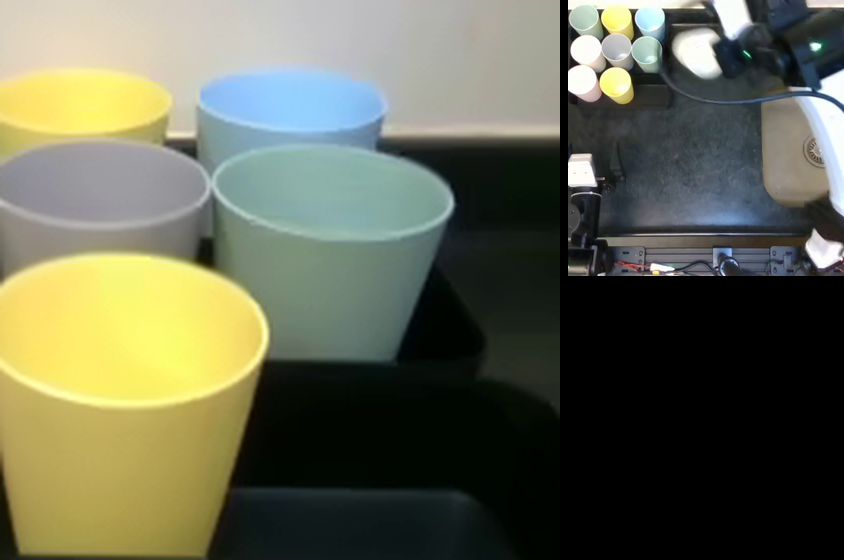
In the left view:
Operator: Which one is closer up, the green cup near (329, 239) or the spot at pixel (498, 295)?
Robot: green cup near (329, 239)
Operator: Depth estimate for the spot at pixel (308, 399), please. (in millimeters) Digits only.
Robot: 331
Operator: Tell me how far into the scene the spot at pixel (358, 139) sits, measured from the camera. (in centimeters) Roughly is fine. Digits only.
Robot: 41
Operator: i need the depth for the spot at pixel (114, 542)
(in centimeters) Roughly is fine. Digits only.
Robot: 26
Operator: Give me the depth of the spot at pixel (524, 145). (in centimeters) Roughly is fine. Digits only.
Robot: 52
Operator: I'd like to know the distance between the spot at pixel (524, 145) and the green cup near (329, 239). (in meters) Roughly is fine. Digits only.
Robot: 0.21
